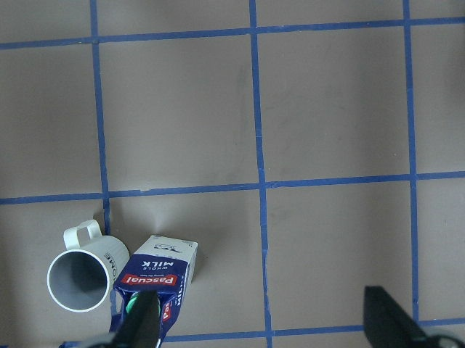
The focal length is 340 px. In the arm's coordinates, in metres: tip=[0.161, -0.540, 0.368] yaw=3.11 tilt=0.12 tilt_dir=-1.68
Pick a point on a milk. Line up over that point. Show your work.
Milk: at (156, 272)
Going straight down, the gripper lands at: (240, 213)
Gap right in the image ~ -0.101 m
Gap up in the image ~ -0.050 m
Image right, in the arm's axes = (cos(yaw), sin(yaw)) = (cos(3.11), sin(3.11)) = (-1.000, 0.032)
Image up, in the arm's axes = (-sin(yaw), cos(yaw)) = (-0.032, -1.000)
Move = gap right * image right + gap up * image up = -0.101 * (-1.000, 0.032) + (-0.050) * (-0.032, -1.000) = (0.103, 0.047) m
New position = tip + move = (0.161, -0.540) + (0.103, 0.047) = (0.264, -0.493) m
Length of the move = sqrt(0.103**2 + 0.047**2) = 0.113 m
Lined up before moving (within 0.02 m)? 0.113 >= 0.02, so no
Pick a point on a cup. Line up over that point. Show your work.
Cup: at (83, 272)
Going straight down, the gripper lands at: (240, 213)
Gap right in the image ~ -0.242 m
Gap up in the image ~ -0.084 m
Image right, in the arm's axes = (cos(yaw), sin(yaw)) = (cos(3.11), sin(3.11)) = (-1.000, 0.032)
Image up, in the arm's axes = (-sin(yaw), cos(yaw)) = (-0.032, -1.000)
Move = gap right * image right + gap up * image up = -0.242 * (-1.000, 0.032) + (-0.084) * (-0.032, -1.000) = (0.245, 0.076) m
New position = tip + move = (0.161, -0.540) + (0.245, 0.076) = (0.406, -0.464) m
Length of the move = sqrt(0.245**2 + 0.076**2) = 0.257 m
Lined up before moving (within 0.02 m)? 0.257 >= 0.02, so no
